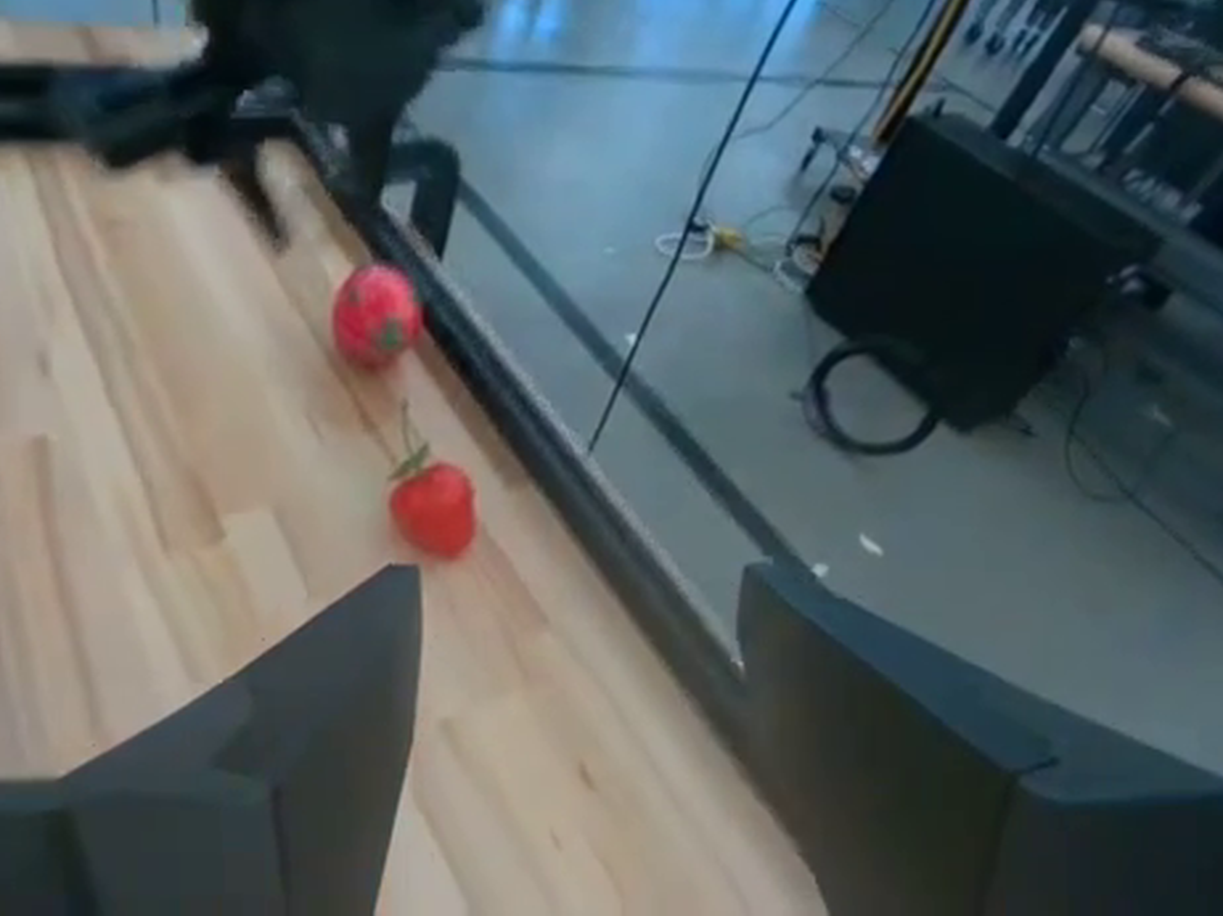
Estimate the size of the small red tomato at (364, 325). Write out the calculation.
Real span ≈ 5.2 cm
Edges: (340, 350), (409, 281)
Apparent span = √((409 - 340)² + (350 - 281)²) = 98 px
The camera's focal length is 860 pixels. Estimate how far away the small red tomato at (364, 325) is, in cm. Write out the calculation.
Depth = focal length × real span / apparent span = 860 × 5.2 / 98 = 45.6 cm
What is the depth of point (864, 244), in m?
2.25
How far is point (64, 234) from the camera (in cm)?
49.1
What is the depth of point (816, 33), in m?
4.60
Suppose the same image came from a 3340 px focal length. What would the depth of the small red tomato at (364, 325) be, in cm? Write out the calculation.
Depth = focal length × real span / apparent span = 3340 × 5.2 / 98 = 177.2 cm
